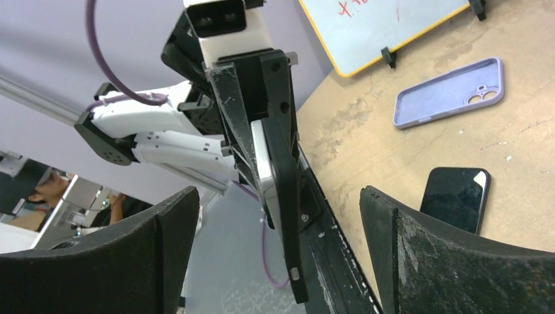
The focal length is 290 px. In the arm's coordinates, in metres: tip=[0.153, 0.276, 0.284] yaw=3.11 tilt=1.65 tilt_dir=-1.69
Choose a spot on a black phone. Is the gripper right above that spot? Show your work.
Black phone: pixel (457, 186)
Spot straight below the gripper: (491, 306)
Offset right in the picture ≈ 0.029 m (measured in the arm's xy plane; from this camera angle, the point appears left of the landing spot)
Offset up in the picture ≈ 0.127 m
Picture right, in the arm's axes = (cos(yaw), sin(yaw)) = (cos(3.11), sin(3.11)) = (-1.000, 0.032)
Picture up, in the arm's axes = (-sin(yaw), cos(yaw)) = (-0.032, -1.000)
Move = offset right × picture right + offset up × picture up = 0.029 × (-1.000, 0.032) + 0.127 × (-0.032, -1.000) = (-0.033, -0.126) m
New position = tip + move = (0.153, 0.276) + (-0.033, -0.126) = (0.120, 0.150) m
Length of the move = √((-0.033)² + (-0.126)²) = 0.130 m
Lined up (within 0.02 m)? 0.130 ≥ 0.02, so no
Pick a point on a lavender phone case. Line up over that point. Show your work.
Lavender phone case: pixel (467, 89)
Spot straight below the gripper: (491, 306)
Offset right in the picture ≈ 0.101 m (measured in the arm's xy plane; from this camera angle, the point appears left of the landing spot)
Offset up in the picture ≈ 0.256 m
Picture right, in the arm's axes = (cos(yaw), sin(yaw)) = (cos(3.11), sin(3.11)) = (-1.000, 0.032)
Picture up, in the arm's axes = (-sin(yaw), cos(yaw)) = (-0.032, -1.000)
Move = offset right × picture right + offset up × picture up = 0.101 × (-1.000, 0.032) + 0.256 × (-0.032, -1.000) = (-0.109, -0.253) m
New position = tip + move = (0.153, 0.276) + (-0.109, -0.253) = (0.044, 0.023) m
Length of the move = √((-0.109)² + (-0.253)²) = 0.275 m
Lined up already (within 0.02 m)? 0.275 ≥ 0.02, so no
